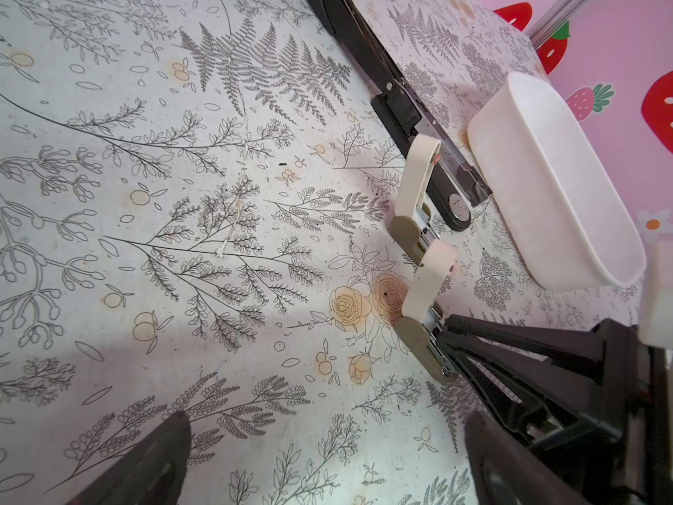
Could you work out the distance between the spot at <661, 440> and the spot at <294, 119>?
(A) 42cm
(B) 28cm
B

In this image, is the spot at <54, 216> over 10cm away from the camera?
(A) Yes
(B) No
A

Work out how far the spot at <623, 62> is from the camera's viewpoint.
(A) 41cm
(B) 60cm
B

